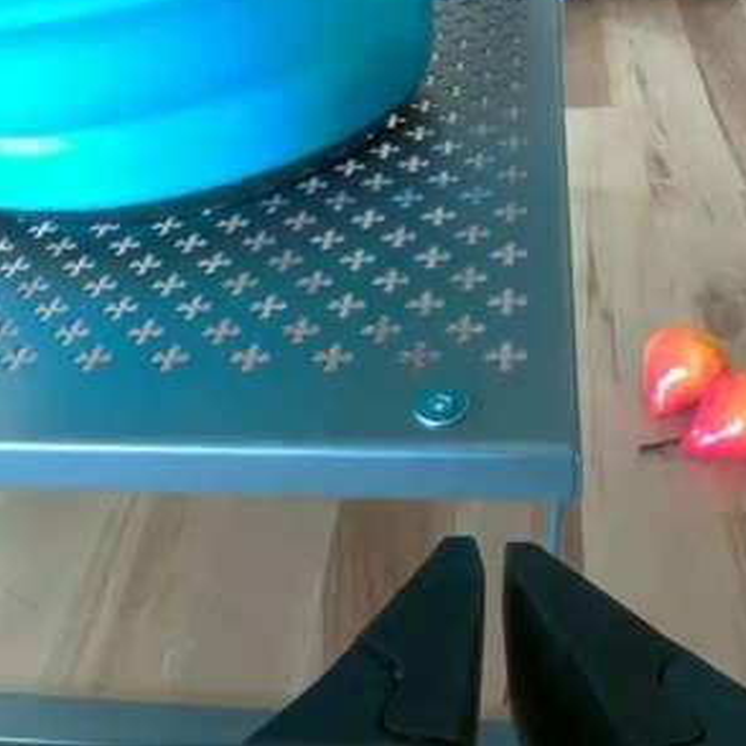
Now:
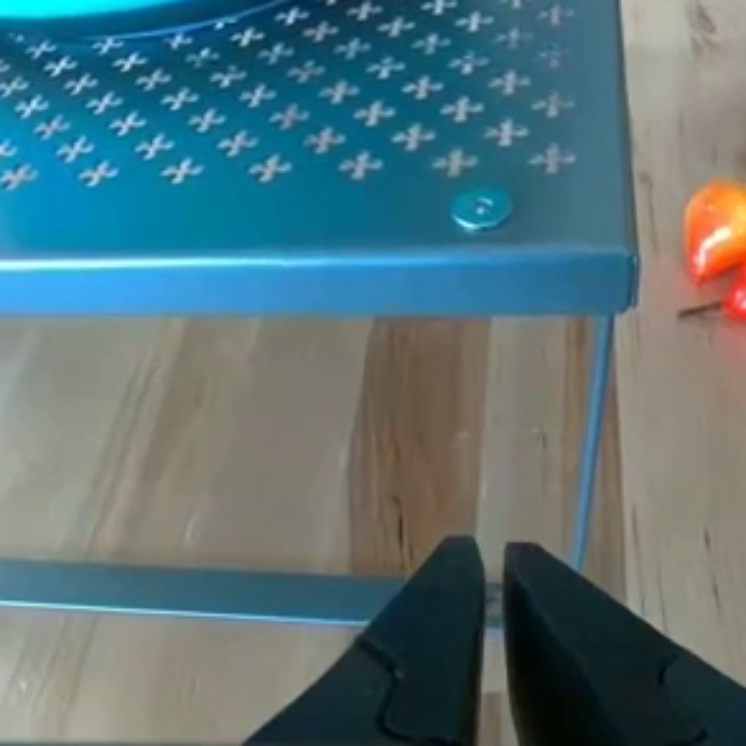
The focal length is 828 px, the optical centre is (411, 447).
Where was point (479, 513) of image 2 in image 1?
hidden
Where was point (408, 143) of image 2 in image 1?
[376, 336]
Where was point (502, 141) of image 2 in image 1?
[461, 336]
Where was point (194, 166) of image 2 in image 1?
[181, 353]
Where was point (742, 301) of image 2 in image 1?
[698, 439]
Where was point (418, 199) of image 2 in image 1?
[383, 395]
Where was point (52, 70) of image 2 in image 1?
[53, 250]
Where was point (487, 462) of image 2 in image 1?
hidden
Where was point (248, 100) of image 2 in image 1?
[232, 288]
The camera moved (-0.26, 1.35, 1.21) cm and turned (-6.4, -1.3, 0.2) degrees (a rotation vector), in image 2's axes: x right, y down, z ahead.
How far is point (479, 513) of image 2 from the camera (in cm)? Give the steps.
In image 1: hidden, so can't triangulate
Depth by eye ≈ 25.4 cm
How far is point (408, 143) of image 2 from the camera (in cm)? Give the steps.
In image 1: (376, 336)
Lens distortion: small
Corrected for the turn = (376, 336) rotated by (6.4, 1.3, -0.2) degrees = (394, 240)
Shift in y = 240 - 143 = 97 px
Pixels from centre = 240 - 447 = -207 px
Depth = (focal length · move down - pixels from centre · move ahead) / shift = (828 · 1.35 - (-207) · 1.21) / 97 = (1117.8 - (-250.47)) / 97 = 1368.27 / 97 = 14.1 cm
